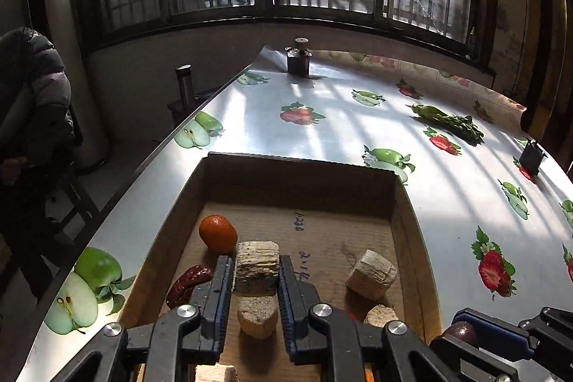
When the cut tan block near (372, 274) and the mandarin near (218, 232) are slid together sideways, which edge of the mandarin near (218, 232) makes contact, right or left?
right

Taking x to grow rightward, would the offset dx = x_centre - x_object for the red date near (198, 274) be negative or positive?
positive

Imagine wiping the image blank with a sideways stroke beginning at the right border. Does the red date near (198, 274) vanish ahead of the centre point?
no

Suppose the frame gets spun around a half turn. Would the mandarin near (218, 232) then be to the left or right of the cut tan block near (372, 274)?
right

